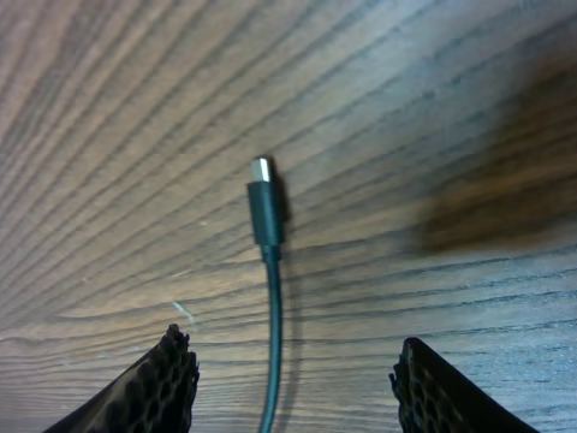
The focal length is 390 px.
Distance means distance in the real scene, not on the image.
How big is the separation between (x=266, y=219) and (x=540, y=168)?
0.076m

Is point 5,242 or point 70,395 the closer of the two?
point 5,242

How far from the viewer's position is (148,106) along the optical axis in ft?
0.457

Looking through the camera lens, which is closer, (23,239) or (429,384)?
(429,384)

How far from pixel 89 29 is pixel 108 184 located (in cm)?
5.9

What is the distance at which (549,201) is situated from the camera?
0.092m

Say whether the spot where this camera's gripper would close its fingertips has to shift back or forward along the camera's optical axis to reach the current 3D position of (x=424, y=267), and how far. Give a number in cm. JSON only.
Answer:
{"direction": "forward", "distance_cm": 1.8}

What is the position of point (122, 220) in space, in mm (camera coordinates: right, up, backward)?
(-71, -2, -169)

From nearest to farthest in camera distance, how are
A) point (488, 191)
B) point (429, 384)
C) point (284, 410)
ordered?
1. point (429, 384)
2. point (488, 191)
3. point (284, 410)

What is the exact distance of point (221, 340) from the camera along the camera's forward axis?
0.169m

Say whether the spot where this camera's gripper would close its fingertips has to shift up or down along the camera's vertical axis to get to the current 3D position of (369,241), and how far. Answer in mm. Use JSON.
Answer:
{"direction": "up", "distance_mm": 27}

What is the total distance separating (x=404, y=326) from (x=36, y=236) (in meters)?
0.188

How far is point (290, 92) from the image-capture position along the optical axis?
113 mm

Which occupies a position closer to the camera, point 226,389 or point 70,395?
point 226,389

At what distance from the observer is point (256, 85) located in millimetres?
117

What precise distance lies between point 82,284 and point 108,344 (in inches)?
1.45

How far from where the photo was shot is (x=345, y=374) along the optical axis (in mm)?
143

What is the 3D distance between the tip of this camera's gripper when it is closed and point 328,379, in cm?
6.1

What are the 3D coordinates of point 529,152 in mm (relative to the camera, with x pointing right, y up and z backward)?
(57, 15, -90)

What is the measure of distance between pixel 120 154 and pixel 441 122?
0.119 meters

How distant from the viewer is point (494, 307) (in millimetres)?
108

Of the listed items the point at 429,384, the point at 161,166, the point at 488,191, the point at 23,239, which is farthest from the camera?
the point at 23,239

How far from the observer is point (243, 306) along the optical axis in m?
0.154

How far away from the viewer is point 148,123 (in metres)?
0.142

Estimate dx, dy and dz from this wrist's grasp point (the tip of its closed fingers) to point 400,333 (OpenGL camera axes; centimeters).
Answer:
(3.3, -0.4, -3.1)

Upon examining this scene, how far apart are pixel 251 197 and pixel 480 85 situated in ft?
0.234

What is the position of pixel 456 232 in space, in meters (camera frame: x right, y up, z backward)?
(0.046, -0.004, -0.105)
